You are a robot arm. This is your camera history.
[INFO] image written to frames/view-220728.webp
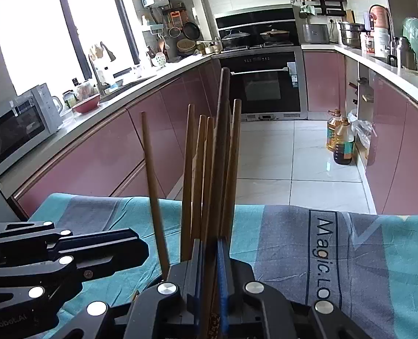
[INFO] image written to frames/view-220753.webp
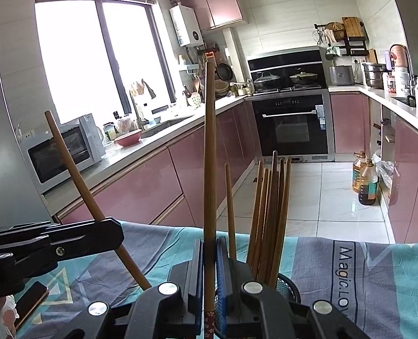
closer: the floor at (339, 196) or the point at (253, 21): floor at (339, 196)
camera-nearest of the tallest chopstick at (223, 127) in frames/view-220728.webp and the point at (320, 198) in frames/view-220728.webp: tallest chopstick at (223, 127) in frames/view-220728.webp
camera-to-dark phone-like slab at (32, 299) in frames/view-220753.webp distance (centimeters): 31
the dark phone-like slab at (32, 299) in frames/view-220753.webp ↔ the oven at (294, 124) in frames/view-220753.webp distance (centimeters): 234
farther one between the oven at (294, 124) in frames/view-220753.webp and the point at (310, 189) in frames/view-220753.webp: oven at (294, 124) in frames/view-220753.webp
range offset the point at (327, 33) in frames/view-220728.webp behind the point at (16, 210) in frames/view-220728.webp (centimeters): 114
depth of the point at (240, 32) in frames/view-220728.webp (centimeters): 206
